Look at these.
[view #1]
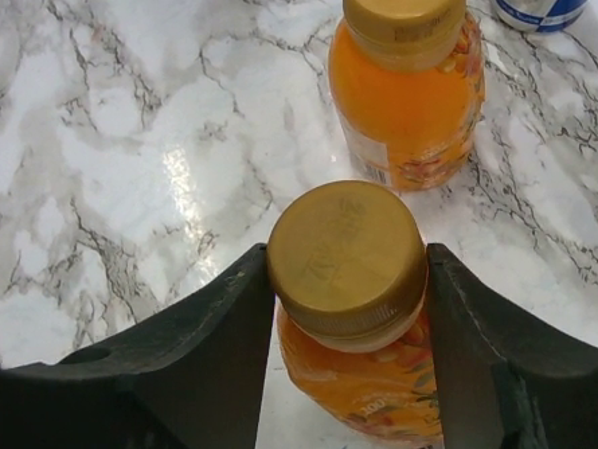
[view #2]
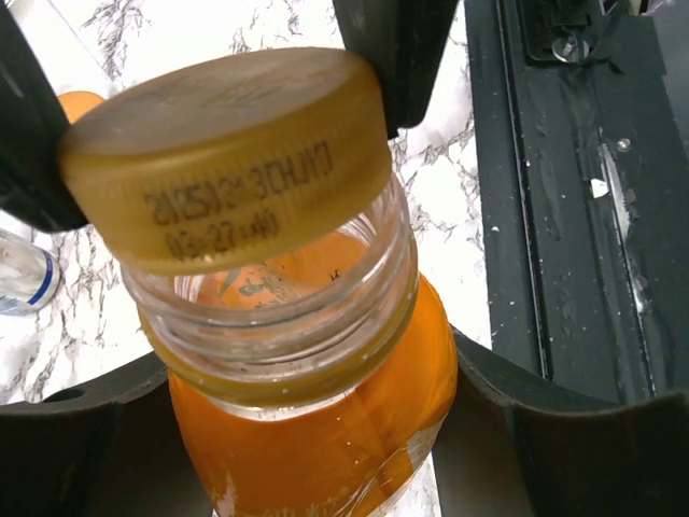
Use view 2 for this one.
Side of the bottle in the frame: left.
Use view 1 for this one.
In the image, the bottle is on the right.
